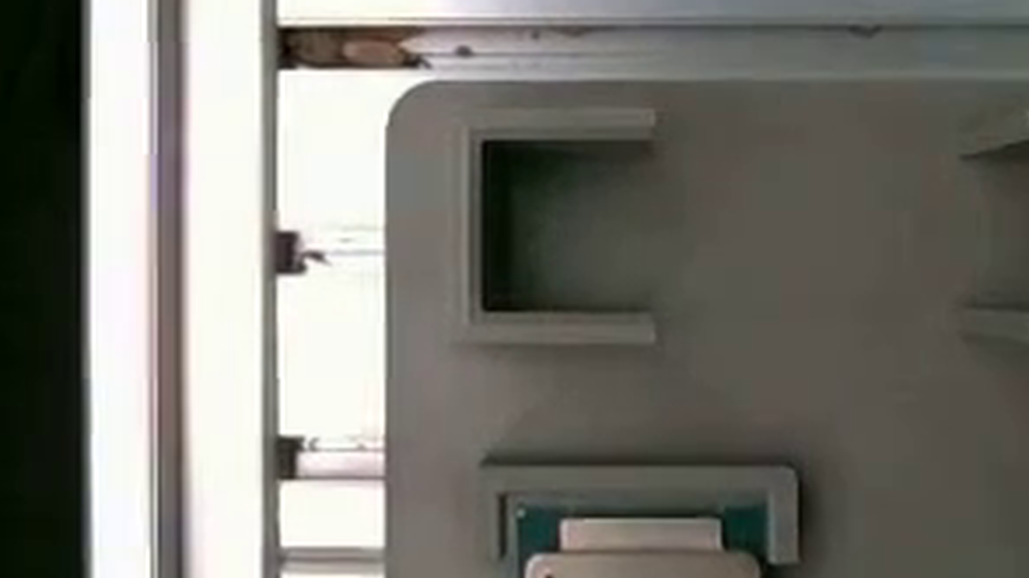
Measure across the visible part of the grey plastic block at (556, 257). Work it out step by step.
True size ≈ 3.8 cm
Edge pixels: (556, 110), (556, 345)
Apparent size = 345 - 110 = 235 px
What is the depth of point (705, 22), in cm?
26.9
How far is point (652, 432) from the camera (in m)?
0.262
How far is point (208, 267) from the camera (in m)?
0.271
